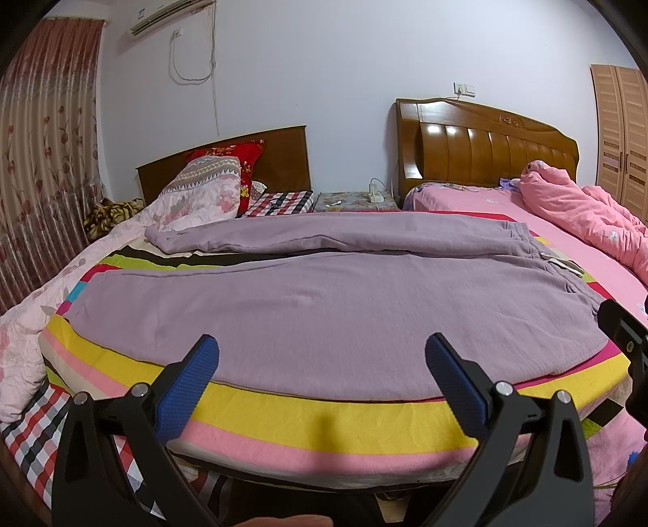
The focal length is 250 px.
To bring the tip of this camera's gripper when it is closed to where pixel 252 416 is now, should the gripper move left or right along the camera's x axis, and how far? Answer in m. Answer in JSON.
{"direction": "left", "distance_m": 0.057}

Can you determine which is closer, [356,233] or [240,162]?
[356,233]

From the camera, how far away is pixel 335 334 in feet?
0.821

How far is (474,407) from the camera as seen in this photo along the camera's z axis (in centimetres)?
6.2

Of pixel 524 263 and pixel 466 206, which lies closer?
pixel 524 263

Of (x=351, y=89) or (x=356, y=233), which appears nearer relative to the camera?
(x=356, y=233)

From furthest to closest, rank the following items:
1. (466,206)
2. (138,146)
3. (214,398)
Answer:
1. (138,146)
2. (466,206)
3. (214,398)

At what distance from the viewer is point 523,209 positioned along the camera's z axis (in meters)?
0.938

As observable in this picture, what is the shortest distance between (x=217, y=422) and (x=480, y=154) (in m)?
1.838

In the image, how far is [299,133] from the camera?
149.0 centimetres

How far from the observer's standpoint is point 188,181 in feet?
4.249

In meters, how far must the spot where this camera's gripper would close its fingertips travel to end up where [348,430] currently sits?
0.093

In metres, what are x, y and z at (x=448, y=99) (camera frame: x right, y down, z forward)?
(0.865, -1.148, 1.263)

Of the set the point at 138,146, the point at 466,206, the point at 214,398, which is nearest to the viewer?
the point at 214,398

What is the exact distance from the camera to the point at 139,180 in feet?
5.519

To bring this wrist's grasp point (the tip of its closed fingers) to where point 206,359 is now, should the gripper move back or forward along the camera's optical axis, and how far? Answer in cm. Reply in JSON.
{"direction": "back", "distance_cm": 3.5}

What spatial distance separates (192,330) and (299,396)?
0.521 feet

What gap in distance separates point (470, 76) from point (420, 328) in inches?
77.81

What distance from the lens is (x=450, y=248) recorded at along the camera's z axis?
37.0 cm

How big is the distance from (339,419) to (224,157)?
1462mm

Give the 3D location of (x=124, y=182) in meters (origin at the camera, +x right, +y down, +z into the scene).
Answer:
(-1.834, -0.791, 1.686)

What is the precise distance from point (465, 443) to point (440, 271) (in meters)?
0.247

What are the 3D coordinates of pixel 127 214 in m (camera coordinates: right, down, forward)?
(-1.546, -0.423, 1.518)

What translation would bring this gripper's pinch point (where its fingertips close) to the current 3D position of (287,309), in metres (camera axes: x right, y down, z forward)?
(-0.040, 0.014, 0.161)

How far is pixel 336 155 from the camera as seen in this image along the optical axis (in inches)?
61.86

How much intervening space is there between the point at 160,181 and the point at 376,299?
2078 millimetres

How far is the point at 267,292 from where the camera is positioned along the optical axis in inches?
12.89
